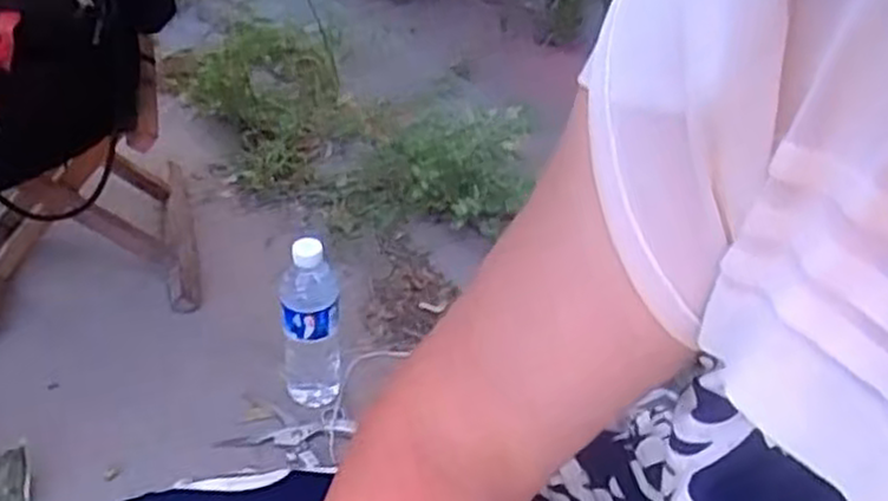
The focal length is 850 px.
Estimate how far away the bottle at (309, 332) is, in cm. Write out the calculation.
Opposite edges: (306, 237), (312, 408)
Physical span ≈ 19.3 cm
Apparent span = √((312 - 306)² + (408 - 237)²) = 171 px
Distance from the camera = focal length × physical span / apparent span = 850 × 19.3 / 171 = 95.9 cm
